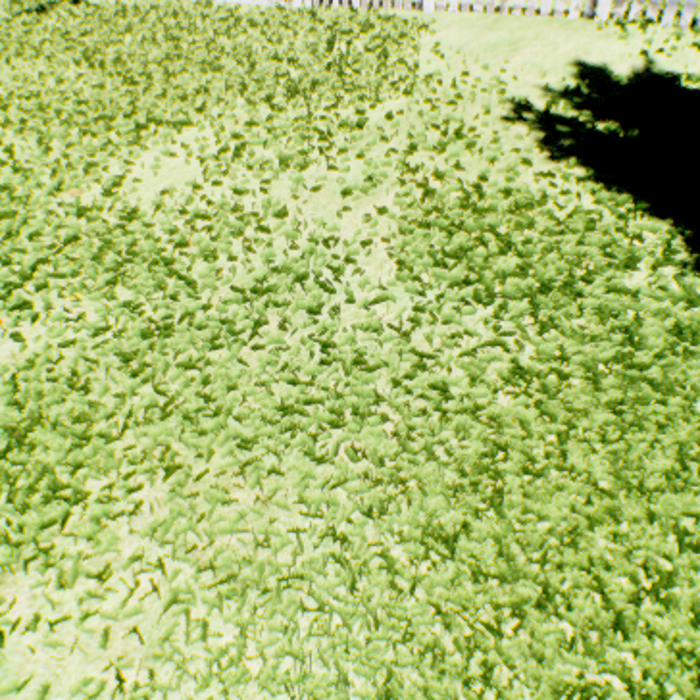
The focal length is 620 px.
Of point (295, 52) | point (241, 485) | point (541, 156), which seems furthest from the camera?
point (295, 52)

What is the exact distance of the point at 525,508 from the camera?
3283 mm

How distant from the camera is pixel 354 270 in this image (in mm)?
4615

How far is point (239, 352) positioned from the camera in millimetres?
4115

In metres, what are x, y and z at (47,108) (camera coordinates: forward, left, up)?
(7.47, 3.87, 3.09)

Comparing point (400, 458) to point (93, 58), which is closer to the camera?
point (400, 458)

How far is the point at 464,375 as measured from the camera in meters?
3.94

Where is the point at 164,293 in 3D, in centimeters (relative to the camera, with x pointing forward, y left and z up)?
(452, 140, 43)

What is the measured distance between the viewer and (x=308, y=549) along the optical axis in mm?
3148

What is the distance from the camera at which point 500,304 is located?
4305mm

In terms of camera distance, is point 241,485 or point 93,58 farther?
point 93,58

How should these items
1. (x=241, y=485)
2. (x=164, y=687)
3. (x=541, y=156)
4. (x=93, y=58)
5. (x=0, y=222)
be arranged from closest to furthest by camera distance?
(x=164, y=687)
(x=241, y=485)
(x=0, y=222)
(x=541, y=156)
(x=93, y=58)

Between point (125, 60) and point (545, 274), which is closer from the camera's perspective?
point (545, 274)

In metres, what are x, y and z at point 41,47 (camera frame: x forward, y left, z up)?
(9.93, 5.28, 5.19)

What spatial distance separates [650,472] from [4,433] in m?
3.68

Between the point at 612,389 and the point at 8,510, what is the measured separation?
11.6 feet

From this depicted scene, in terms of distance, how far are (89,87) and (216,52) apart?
1907mm

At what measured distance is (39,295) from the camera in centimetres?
460

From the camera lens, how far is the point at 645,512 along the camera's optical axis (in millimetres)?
3316

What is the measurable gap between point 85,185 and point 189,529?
4.09m

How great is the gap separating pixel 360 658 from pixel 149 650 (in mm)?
944

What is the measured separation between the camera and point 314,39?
8.99 m

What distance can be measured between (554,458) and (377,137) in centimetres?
405
